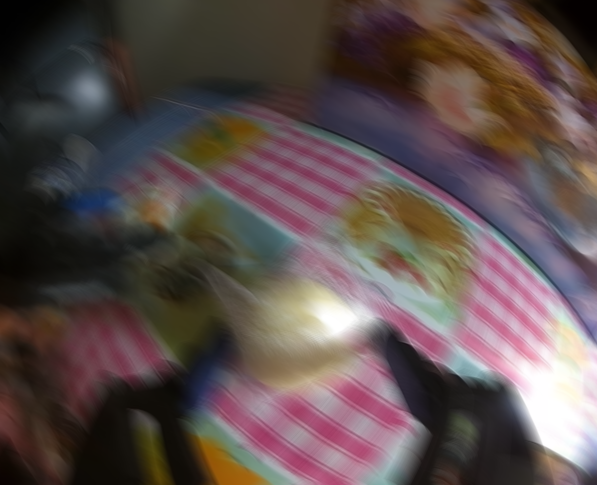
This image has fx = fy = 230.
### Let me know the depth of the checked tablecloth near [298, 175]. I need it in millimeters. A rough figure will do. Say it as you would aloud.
two hundred one millimetres

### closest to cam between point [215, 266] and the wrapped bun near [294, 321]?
the wrapped bun near [294, 321]

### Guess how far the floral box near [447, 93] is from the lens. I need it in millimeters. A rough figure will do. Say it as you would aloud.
one hundred thirty-four millimetres

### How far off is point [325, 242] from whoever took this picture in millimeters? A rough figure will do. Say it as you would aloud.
one hundred sixty-one millimetres

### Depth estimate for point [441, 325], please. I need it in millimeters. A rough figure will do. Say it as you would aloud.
one hundred thirty millimetres

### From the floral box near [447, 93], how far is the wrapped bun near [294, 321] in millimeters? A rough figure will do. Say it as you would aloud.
two hundred twenty-nine millimetres

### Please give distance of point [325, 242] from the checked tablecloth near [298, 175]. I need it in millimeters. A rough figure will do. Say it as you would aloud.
eighty millimetres

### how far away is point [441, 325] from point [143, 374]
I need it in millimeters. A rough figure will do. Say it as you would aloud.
two hundred five millimetres

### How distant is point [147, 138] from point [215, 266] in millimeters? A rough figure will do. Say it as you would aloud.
three hundred ten millimetres

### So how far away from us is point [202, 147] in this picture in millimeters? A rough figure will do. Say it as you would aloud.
two hundred thirty-five millimetres

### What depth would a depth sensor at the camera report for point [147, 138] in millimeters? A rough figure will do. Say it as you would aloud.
two hundred seventy-four millimetres

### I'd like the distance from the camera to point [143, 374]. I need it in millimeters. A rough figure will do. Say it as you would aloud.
one hundred fifteen millimetres

